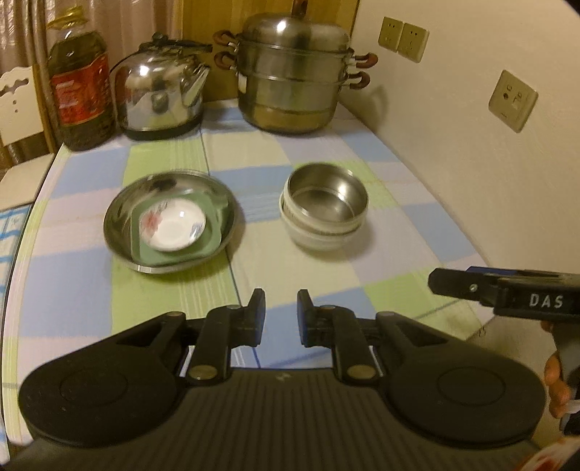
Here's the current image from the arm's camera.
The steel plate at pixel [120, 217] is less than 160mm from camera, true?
No.
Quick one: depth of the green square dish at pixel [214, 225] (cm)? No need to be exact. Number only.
41
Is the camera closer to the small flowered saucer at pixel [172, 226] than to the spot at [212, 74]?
Yes.
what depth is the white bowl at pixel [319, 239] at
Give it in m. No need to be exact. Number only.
0.35
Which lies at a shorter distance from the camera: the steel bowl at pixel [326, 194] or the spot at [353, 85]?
steel bowl at pixel [326, 194]
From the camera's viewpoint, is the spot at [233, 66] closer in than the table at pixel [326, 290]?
No.
